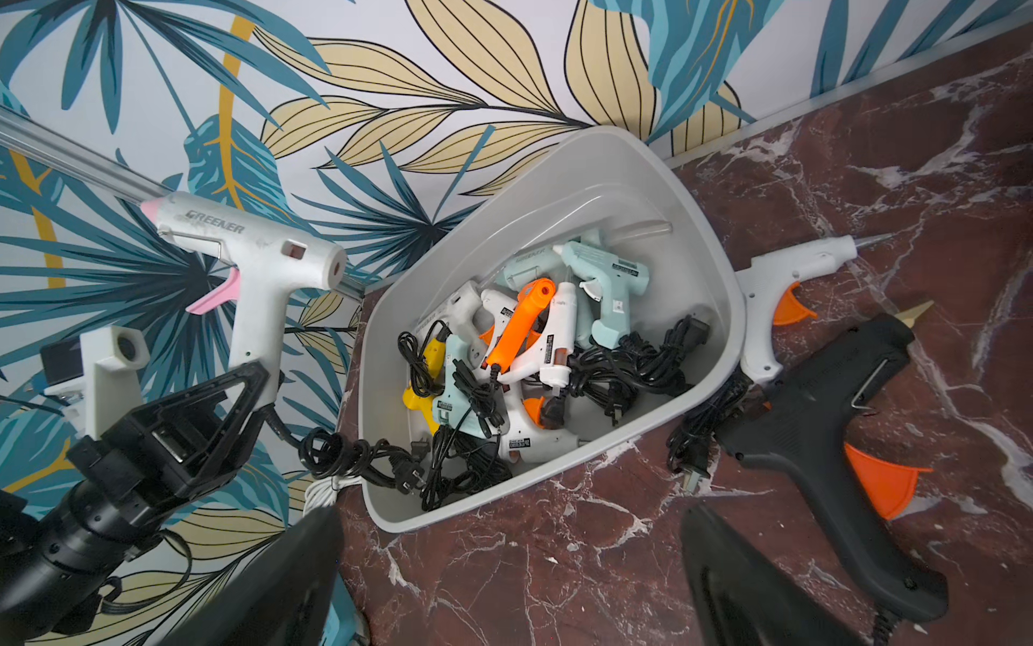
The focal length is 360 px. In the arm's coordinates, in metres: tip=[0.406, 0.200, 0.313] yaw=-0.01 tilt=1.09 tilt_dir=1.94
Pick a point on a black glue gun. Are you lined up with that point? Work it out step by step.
Black glue gun: at (791, 440)
Where the gripper would land if lowered vertically: (714, 533)
Offset right in the picture ≈ 0.071 m
Offset up in the picture ≈ 0.057 m
Picture right, in the arm's axes = (cos(yaw), sin(yaw)) = (cos(-0.01), sin(-0.01)) = (1.000, -0.010)
Picture up, in the arm's axes = (-sin(yaw), cos(yaw)) = (0.010, 1.000)
Move = offset right × picture right + offset up × picture up = 0.071 × (1.000, -0.010) + 0.057 × (0.010, 1.000) = (0.072, 0.056) m
New position = tip + move = (0.406, 0.200) + (0.072, 0.056) = (0.478, 0.256) m
Distance to move = √(0.072² + 0.056²) = 0.091 m
Lined up (within 0.02 m)? 0.091 ≥ 0.02, so no
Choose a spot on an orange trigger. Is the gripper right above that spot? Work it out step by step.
Orange trigger: at (791, 313)
Where the gripper would land if lowered vertically: (714, 533)
Offset right in the picture ≈ 0.102 m
Offset up in the picture ≈ 0.157 m
Picture right, in the arm's axes = (cos(yaw), sin(yaw)) = (cos(-0.01), sin(-0.01)) = (1.000, -0.010)
Picture up, in the arm's axes = (-sin(yaw), cos(yaw)) = (0.010, 1.000)
Move = offset right × picture right + offset up × picture up = 0.102 × (1.000, -0.010) + 0.157 × (0.010, 1.000) = (0.104, 0.156) m
New position = tip + move = (0.406, 0.200) + (0.104, 0.156) = (0.510, 0.356) m
Distance to move = √(0.104² + 0.156²) = 0.187 m
Lined up (within 0.02 m)? 0.187 ≥ 0.02, so no
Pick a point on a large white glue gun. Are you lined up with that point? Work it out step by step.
Large white glue gun: at (281, 261)
Where the gripper would land if lowered vertically: (714, 533)
Offset right in the picture ≈ -0.229 m
Offset up in the picture ≈ 0.180 m
Picture right, in the arm's axes = (cos(yaw), sin(yaw)) = (cos(-0.01), sin(-0.01)) = (1.000, -0.010)
Picture up, in the arm's axes = (-sin(yaw), cos(yaw)) = (0.010, 1.000)
Move = offset right × picture right + offset up × picture up = -0.229 × (1.000, -0.010) + 0.180 × (0.010, 1.000) = (-0.227, 0.182) m
New position = tip + move = (0.406, 0.200) + (-0.227, 0.182) = (0.179, 0.382) m
Distance to move = √((-0.227)² + 0.182²) = 0.291 m
Lined up (within 0.02 m)? 0.291 ≥ 0.02, so no
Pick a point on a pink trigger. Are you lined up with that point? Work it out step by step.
Pink trigger: at (227, 292)
Where the gripper would land if lowered vertically: (714, 533)
Offset right in the picture ≈ -0.293 m
Offset up in the picture ≈ 0.168 m
Picture right, in the arm's axes = (cos(yaw), sin(yaw)) = (cos(-0.01), sin(-0.01)) = (1.000, -0.010)
Picture up, in the arm's axes = (-sin(yaw), cos(yaw)) = (0.010, 1.000)
Move = offset right × picture right + offset up × picture up = -0.293 × (1.000, -0.010) + 0.168 × (0.010, 1.000) = (-0.291, 0.171) m
New position = tip + move = (0.406, 0.200) + (-0.291, 0.171) = (0.115, 0.371) m
Distance to move = √((-0.291)² + 0.171²) = 0.338 m
Lined up (within 0.02 m)? 0.338 ≥ 0.02, so no
